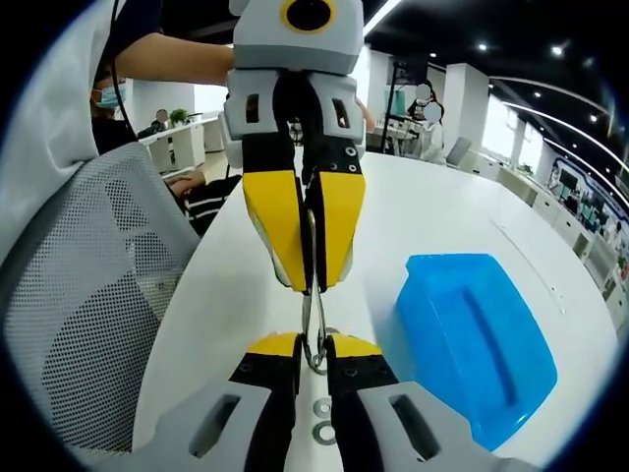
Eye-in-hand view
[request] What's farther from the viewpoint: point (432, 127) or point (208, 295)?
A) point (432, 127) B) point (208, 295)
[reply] A) point (432, 127)
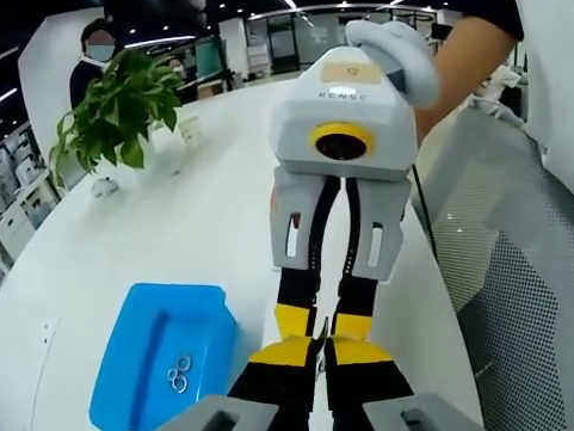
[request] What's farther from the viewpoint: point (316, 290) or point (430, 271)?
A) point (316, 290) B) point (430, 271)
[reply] B) point (430, 271)
